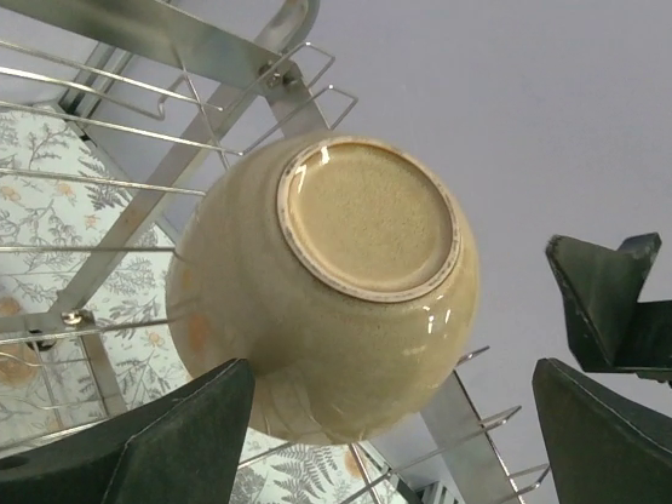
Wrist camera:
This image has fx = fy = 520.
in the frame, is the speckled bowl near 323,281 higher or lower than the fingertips Higher.
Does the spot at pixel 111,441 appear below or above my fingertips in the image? Below.
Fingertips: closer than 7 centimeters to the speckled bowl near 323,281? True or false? True.
